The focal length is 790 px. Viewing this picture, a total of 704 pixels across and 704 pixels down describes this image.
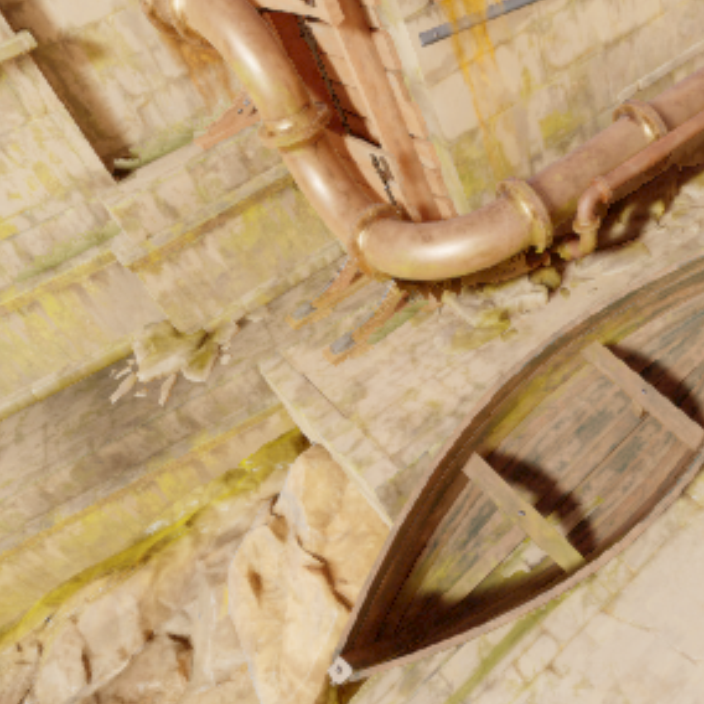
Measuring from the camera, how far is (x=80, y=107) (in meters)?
9.79

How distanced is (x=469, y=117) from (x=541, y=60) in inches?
35.5

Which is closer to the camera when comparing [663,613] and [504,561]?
[663,613]

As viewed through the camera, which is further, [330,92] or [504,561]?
[330,92]

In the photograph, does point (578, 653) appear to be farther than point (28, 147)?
No

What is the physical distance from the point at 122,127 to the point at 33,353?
2.83m

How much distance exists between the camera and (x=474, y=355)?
306 inches

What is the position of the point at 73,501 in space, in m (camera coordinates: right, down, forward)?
(-2.94, 1.69, 9.32)

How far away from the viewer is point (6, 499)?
30.0 ft

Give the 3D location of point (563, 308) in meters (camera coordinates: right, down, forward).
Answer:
(2.14, -0.43, 7.78)

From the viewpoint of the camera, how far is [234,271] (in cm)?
1003

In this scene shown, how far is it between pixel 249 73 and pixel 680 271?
172 inches

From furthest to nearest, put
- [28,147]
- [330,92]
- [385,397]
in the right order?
1. [28,147]
2. [330,92]
3. [385,397]

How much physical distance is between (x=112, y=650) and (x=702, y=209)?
309 inches

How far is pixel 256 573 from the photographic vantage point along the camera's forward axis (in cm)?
826

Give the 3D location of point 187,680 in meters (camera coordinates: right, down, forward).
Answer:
(-1.71, 3.55, 8.69)

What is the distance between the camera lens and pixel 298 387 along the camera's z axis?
8.55 metres

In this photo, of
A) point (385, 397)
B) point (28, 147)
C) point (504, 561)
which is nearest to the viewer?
point (504, 561)

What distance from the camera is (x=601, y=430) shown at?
7.30 m

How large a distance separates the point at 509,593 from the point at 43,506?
209 inches

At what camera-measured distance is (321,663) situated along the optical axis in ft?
24.4

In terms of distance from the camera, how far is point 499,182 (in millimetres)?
7379

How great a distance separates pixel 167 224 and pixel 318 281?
1.77m
